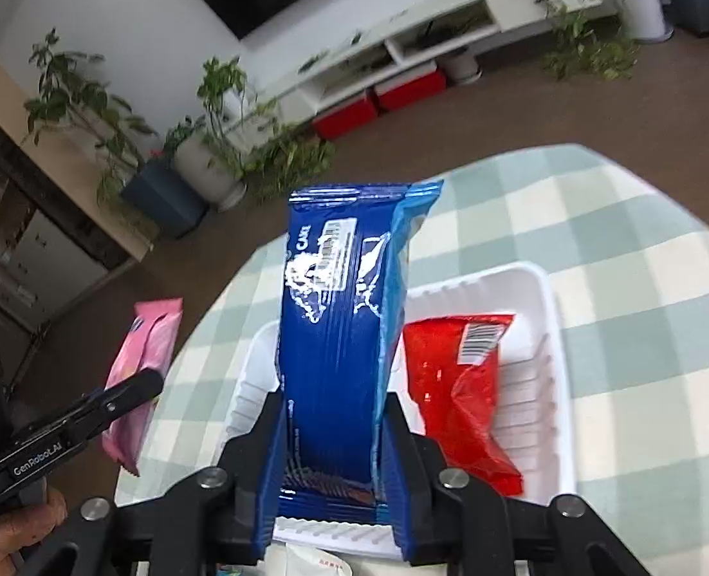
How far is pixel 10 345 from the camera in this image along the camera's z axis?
3.487m

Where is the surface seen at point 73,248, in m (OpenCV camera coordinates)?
(-2.413, -0.368, 2.762)

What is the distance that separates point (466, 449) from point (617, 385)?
0.104m

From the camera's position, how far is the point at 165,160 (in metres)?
2.044

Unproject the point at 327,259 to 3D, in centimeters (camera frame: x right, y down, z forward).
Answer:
(-0.7, -0.8, 10.8)

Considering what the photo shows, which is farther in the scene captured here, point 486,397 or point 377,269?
point 486,397

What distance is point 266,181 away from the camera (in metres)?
2.062

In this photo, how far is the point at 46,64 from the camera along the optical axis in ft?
4.978

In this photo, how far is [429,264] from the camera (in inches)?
13.94

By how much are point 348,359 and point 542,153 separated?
0.353m

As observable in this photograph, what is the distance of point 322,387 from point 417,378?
0.455 feet

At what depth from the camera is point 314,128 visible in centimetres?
198.3

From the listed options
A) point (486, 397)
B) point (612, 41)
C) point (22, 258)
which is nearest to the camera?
point (486, 397)

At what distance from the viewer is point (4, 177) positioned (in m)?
2.213

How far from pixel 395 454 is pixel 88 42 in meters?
2.765

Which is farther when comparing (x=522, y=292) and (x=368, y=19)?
(x=368, y=19)

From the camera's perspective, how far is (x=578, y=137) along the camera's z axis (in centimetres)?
106.2

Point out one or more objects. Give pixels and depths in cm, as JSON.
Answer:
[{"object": "blue packet", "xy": [342, 322], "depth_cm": 10.1}]
